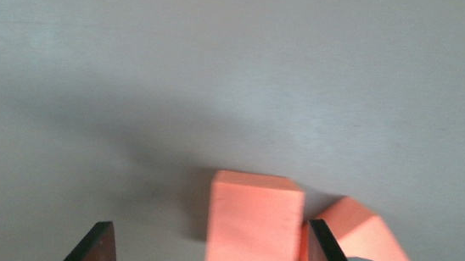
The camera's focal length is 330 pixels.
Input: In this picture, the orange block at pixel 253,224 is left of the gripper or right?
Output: Right!
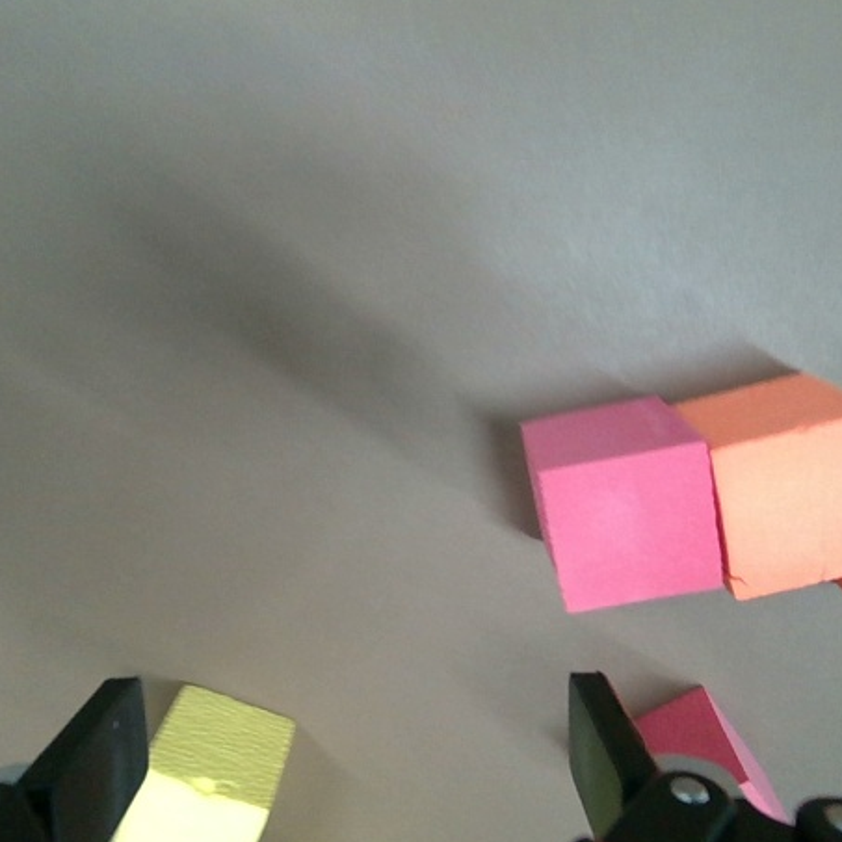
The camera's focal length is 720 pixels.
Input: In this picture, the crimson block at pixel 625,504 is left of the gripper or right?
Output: Right!
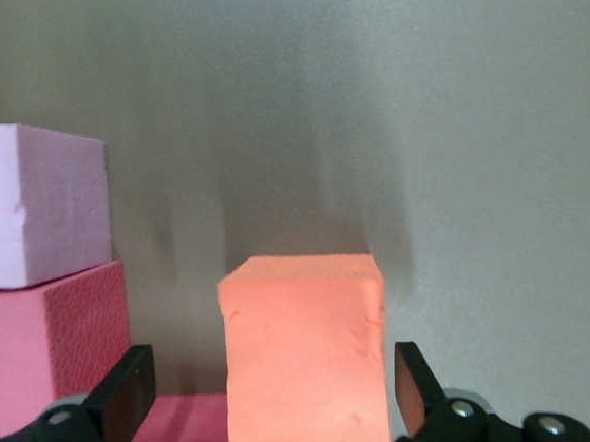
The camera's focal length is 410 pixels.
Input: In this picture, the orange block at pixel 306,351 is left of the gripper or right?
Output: Right!
